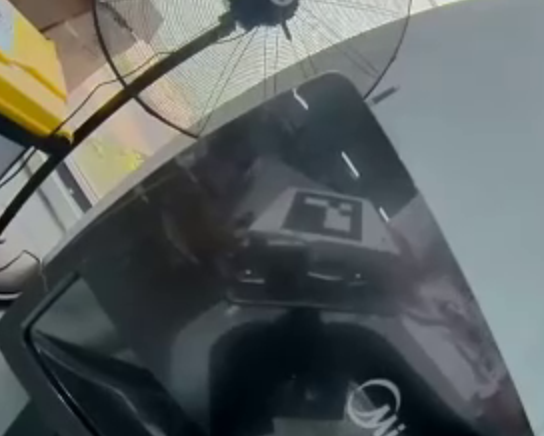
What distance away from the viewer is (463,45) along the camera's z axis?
3.294 ft

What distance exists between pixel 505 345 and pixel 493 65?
1.270 meters

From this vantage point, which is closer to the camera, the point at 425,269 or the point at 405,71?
the point at 425,269

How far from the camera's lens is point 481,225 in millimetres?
1026

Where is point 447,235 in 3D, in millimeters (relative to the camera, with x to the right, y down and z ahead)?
(657, 39, 1033)

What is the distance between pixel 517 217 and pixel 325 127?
1366mm

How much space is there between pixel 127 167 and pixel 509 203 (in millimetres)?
1466

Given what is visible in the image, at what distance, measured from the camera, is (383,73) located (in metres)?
0.995

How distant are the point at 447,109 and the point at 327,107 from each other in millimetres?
1187

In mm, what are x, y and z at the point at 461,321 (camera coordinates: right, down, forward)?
(53, 28, 71)

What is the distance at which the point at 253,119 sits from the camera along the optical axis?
0.079 metres

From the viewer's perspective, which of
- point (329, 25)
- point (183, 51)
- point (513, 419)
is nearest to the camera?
point (513, 419)

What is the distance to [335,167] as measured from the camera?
0.077m

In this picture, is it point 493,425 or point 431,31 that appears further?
point 431,31

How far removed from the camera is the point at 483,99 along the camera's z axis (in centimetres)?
100.8

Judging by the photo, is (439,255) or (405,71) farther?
(405,71)

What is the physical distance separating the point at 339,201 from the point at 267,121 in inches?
1.05

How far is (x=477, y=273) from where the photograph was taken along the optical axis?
1033 millimetres

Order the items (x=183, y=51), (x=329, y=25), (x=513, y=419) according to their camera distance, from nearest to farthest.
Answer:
(x=513, y=419), (x=183, y=51), (x=329, y=25)

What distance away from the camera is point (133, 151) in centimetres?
111.8

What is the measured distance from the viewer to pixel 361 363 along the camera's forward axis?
6.9cm

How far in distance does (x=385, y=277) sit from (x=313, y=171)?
3.3 centimetres

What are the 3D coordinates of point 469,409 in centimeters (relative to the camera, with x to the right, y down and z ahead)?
(5.7, 5.6, 6.5)
